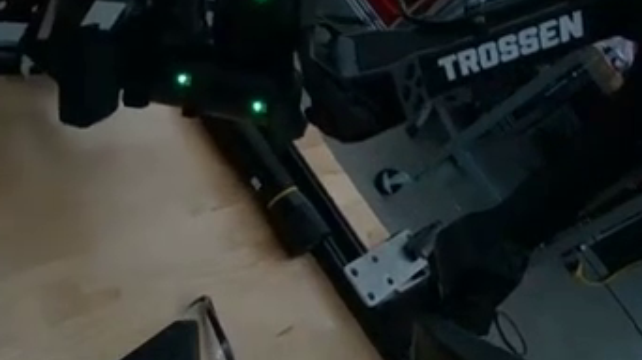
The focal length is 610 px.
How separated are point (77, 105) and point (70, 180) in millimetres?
97

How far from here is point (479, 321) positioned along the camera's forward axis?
580mm

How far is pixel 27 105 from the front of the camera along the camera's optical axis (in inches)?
19.02

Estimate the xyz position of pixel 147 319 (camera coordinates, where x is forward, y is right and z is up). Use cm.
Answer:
(44.2, -13.2, -10.6)

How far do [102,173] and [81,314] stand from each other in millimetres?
141

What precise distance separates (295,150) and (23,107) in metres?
0.322

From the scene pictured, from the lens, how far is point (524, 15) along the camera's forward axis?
431mm

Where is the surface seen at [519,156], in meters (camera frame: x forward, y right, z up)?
(3.563, 1.088, 0.121)

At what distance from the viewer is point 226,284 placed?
1.744 feet

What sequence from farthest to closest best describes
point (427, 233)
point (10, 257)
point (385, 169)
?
point (385, 169)
point (427, 233)
point (10, 257)

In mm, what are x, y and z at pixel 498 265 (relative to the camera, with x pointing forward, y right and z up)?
(558, 156, -77)

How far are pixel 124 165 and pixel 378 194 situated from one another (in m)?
2.247

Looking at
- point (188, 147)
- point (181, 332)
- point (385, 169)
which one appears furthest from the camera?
point (385, 169)

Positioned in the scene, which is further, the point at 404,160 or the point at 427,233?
the point at 404,160

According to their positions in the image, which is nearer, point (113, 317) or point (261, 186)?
point (113, 317)

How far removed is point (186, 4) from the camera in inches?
16.86

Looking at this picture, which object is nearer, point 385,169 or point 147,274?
point 147,274

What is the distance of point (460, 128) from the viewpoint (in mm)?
3635

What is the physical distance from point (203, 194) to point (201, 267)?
91 millimetres

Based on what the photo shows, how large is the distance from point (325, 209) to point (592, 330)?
3.253m

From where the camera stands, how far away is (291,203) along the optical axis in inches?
24.39

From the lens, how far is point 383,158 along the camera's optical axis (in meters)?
3.016

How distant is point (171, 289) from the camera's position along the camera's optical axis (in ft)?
1.575
